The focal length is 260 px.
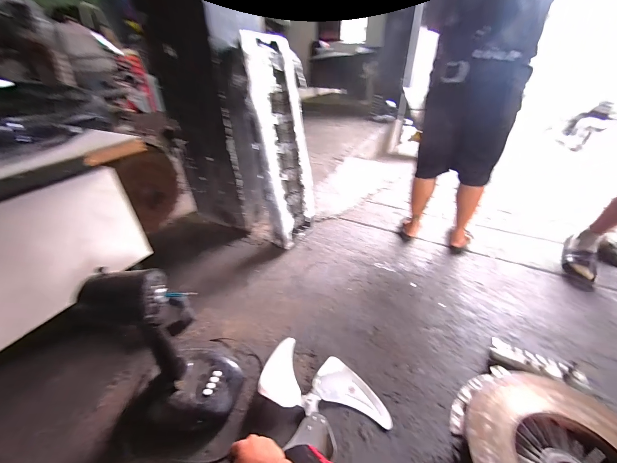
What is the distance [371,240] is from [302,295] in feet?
1.84

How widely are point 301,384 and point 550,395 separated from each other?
657 millimetres

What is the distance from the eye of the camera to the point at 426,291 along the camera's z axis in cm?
113.5

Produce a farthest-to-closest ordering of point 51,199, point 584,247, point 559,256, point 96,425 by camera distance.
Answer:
point 559,256 > point 584,247 > point 96,425 > point 51,199

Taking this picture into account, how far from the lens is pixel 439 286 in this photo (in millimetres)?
1160

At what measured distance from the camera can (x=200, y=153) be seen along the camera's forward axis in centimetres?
146.3

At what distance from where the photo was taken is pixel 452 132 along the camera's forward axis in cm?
120.7

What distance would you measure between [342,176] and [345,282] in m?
1.27

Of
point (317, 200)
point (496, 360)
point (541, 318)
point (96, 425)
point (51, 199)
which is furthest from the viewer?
point (317, 200)

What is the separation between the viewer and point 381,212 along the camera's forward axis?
70.46 inches

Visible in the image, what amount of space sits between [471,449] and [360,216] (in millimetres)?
1259

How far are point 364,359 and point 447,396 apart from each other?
259 millimetres

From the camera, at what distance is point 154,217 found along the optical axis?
145.6 cm

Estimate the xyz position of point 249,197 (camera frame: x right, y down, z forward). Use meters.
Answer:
(-0.314, -0.182, 1.378)

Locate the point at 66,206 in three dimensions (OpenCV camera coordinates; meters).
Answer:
(-0.575, -0.060, 0.619)

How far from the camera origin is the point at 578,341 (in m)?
0.97

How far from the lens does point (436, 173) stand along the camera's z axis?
1286 mm

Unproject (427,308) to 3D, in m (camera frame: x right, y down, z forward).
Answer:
(0.488, 0.318, 1.068)

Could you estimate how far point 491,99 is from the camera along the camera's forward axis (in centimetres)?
108.0

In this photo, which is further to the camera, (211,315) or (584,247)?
(584,247)

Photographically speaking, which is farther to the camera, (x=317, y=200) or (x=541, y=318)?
(x=317, y=200)

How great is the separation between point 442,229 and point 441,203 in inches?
6.08

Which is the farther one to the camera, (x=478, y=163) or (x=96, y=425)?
(x=478, y=163)
